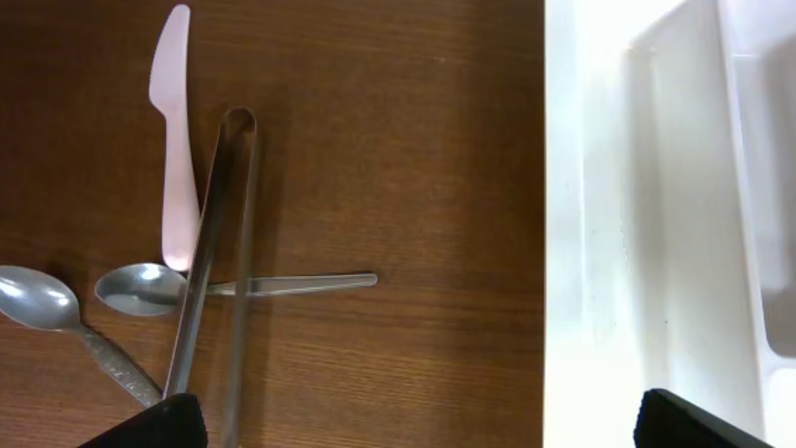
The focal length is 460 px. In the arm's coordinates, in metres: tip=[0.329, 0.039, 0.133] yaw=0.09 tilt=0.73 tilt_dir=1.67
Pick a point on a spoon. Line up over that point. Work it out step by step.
Spoon: pixel (33, 297)
Spot straight below the gripper: (423, 396)
Error right in the picture ≈ -0.195 m
Error up in the picture ≈ 0.045 m
Picture right, in the arm's axes = (cos(yaw), sin(yaw)) = (cos(0.09), sin(0.09)) = (0.996, 0.090)
Picture up, in the arm's axes = (-sin(yaw), cos(yaw)) = (-0.090, 0.996)
Move = error right × picture right + error up × picture up = -0.195 × (0.996, 0.090) + 0.045 × (-0.090, 0.996) = (-0.198, 0.027) m
Goal = tip + move = (0.329, 0.039) + (-0.198, 0.027) = (0.131, 0.066) m
Length of the move = √((-0.198)² + 0.027²) = 0.200 m
Lined up before moving (within 0.02 m)? 0.200 ≥ 0.02, so no
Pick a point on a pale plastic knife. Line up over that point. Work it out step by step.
Pale plastic knife: pixel (171, 65)
Spot straight below the gripper: (423, 396)
Error right in the picture ≈ -0.157 m
Error up in the picture ≈ 0.192 m
Picture right, in the arm's axes = (cos(yaw), sin(yaw)) = (cos(0.09), sin(0.09)) = (0.996, 0.090)
Picture up, in the arm's axes = (-sin(yaw), cos(yaw)) = (-0.090, 0.996)
Move = error right × picture right + error up × picture up = -0.157 × (0.996, 0.090) + 0.192 × (-0.090, 0.996) = (-0.174, 0.177) m
Goal = tip + move = (0.329, 0.039) + (-0.174, 0.177) = (0.155, 0.216) m
Length of the move = √((-0.174)² + 0.177²) = 0.248 m
Lined up before moving (within 0.02 m)? 0.248 ≥ 0.02, so no
